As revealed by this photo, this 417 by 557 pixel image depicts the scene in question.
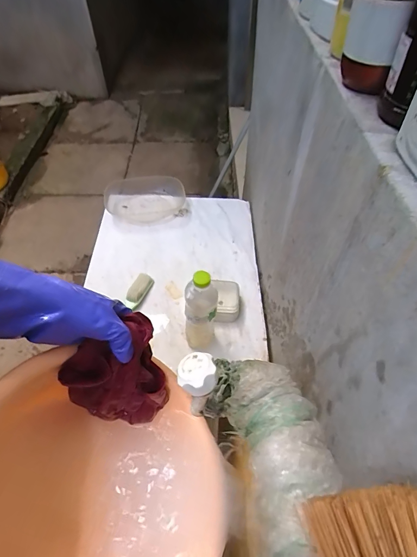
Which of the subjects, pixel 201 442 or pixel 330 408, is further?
pixel 201 442

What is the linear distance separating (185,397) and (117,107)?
2.11 m

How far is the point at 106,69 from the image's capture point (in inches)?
91.78

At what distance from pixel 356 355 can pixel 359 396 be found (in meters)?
0.04

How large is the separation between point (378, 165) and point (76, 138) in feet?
6.98

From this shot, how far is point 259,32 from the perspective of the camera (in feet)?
2.52

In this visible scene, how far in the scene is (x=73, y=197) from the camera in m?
1.64

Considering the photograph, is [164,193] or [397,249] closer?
[397,249]

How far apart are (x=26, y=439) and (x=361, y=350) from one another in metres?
0.43

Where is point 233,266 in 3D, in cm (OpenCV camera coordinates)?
(6.8, -3.3, 89.2)

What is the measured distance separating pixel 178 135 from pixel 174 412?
69.62 inches

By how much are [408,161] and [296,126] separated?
361 millimetres

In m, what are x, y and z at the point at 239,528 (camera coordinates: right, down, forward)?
(0.050, 0.396, 0.524)

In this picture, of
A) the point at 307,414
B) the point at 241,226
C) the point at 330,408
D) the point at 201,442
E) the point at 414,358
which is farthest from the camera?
the point at 241,226

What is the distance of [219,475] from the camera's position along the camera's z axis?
477 mm

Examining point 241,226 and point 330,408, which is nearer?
point 330,408

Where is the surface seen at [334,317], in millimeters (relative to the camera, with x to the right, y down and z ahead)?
(135, 42, 354)

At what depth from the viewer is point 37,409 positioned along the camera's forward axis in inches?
17.64

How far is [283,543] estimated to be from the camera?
25.0cm

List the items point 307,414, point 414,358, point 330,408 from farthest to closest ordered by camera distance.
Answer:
point 330,408 > point 307,414 > point 414,358

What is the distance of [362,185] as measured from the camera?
29.0 cm

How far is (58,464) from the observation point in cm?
44.0

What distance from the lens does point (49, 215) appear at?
158.3cm
